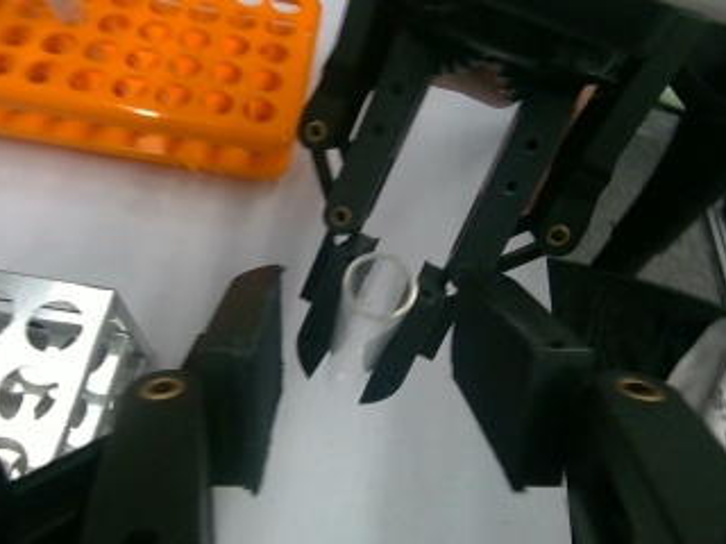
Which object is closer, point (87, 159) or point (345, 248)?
point (345, 248)

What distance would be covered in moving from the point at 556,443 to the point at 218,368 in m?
0.051

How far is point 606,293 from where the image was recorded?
1.464 feet

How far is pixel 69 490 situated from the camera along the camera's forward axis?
59 mm

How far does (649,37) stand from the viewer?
10.0cm

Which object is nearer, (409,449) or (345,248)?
(345,248)

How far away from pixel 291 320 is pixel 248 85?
0.128 metres

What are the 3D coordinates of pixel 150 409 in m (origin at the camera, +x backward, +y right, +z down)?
(-0.062, -0.028, 0.018)

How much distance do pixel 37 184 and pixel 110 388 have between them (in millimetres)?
147

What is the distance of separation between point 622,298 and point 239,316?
441 mm

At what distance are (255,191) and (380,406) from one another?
141 mm

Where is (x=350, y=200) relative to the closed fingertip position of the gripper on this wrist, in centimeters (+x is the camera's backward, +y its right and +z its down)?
(-1.8, -0.4, -2.7)

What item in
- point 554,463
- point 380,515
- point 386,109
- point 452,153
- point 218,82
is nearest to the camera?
point 554,463

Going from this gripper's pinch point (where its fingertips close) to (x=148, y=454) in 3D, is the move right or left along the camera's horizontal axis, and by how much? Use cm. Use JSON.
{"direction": "left", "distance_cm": 2.5}

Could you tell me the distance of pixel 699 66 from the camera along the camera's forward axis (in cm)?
34.2

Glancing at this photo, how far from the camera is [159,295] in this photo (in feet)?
0.812

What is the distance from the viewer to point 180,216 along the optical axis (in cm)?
27.0

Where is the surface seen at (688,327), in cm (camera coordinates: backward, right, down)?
(-43.9, 27.6, 4.7)

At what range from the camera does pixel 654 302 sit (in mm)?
452

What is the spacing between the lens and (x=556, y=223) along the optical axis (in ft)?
0.410

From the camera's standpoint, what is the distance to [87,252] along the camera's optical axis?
0.820 feet

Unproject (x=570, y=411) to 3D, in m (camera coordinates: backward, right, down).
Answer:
(-0.073, 0.030, 0.020)

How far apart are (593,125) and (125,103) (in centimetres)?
21.6

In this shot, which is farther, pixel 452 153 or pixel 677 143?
pixel 677 143

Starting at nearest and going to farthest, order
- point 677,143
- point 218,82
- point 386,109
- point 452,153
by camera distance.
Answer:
1. point 386,109
2. point 218,82
3. point 452,153
4. point 677,143

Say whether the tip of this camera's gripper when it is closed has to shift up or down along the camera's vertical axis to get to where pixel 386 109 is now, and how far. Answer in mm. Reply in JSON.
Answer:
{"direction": "up", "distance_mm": 48}

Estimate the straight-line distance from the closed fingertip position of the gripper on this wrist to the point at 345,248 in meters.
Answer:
0.026
